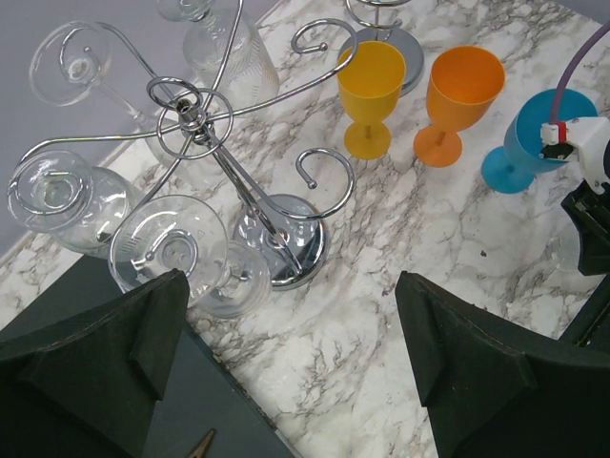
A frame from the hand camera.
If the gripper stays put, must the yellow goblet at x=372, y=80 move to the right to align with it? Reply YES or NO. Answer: NO
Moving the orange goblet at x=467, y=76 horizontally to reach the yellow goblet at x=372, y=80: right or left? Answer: left
